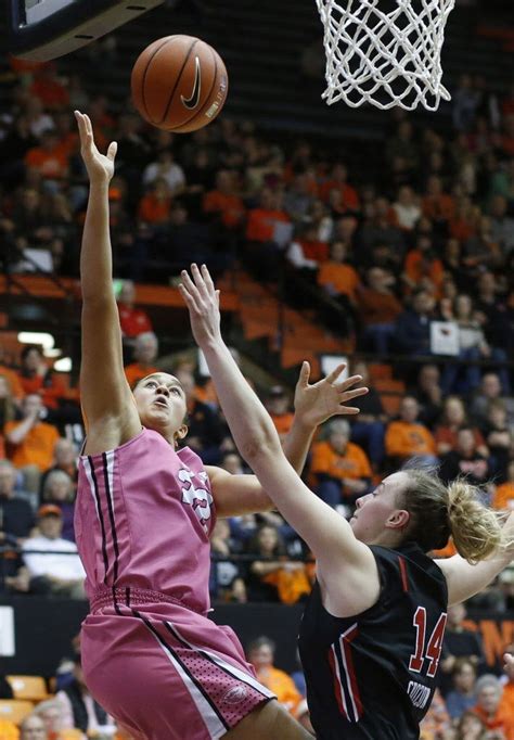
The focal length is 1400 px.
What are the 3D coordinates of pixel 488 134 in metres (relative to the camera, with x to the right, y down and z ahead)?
(2.70, -2.75, 16.28)

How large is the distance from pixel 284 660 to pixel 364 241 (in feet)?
18.2

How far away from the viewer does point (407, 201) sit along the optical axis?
1458 centimetres

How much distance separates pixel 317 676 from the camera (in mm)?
3596

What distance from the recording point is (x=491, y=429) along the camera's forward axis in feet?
38.9

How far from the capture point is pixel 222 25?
15703 mm

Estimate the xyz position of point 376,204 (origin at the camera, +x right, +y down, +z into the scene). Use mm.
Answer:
(1224, -1689, 14258)

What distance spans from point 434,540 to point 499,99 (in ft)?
45.6

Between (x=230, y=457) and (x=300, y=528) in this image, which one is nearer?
(x=300, y=528)

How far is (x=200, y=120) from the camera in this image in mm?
5051

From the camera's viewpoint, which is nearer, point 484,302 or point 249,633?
point 249,633

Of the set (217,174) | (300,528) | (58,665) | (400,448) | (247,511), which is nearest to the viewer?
(300,528)

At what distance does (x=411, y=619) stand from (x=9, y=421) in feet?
21.4

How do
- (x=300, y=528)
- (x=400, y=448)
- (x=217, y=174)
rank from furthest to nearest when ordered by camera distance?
(x=217, y=174) → (x=400, y=448) → (x=300, y=528)

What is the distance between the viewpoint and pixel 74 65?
14.4 metres

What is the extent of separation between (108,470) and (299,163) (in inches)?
436

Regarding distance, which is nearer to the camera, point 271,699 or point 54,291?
point 271,699

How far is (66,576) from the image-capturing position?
28.8 feet

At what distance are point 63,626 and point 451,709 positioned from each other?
263 cm

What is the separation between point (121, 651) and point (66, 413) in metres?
6.41

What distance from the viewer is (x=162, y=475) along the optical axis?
3955 millimetres

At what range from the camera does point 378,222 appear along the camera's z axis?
14.1 meters

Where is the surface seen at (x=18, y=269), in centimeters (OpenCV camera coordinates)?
(-199, -84, 1165)
